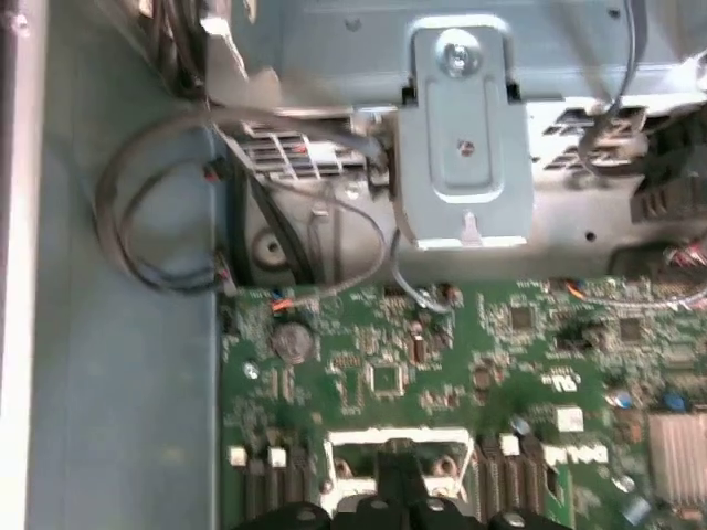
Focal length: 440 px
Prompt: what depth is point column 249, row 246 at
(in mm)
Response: 252

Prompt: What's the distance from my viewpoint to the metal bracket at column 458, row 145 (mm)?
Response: 158

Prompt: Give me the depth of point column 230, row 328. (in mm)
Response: 233

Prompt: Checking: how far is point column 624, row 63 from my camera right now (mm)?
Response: 158

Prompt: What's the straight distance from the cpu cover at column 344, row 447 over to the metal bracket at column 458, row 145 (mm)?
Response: 161

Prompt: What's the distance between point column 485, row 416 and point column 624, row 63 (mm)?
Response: 171

